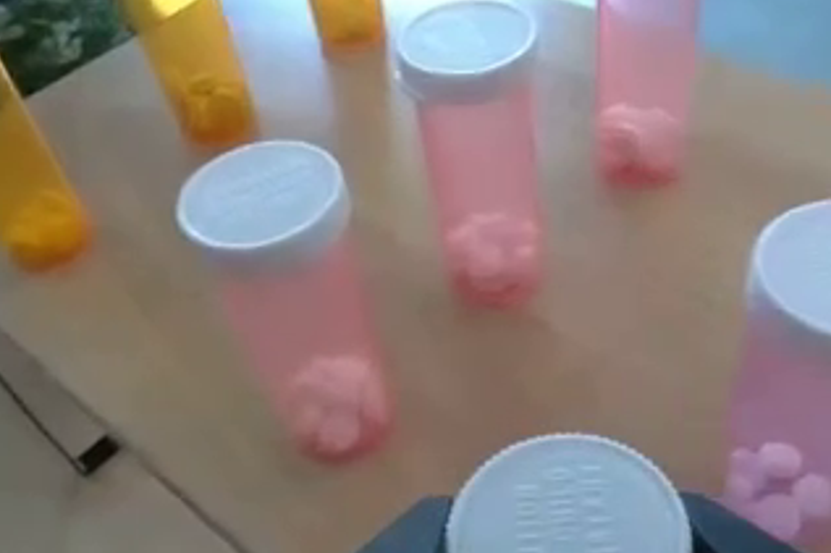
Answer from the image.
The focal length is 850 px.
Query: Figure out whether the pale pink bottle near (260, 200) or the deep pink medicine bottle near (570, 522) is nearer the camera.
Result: The deep pink medicine bottle
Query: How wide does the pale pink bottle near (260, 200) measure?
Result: 23 mm
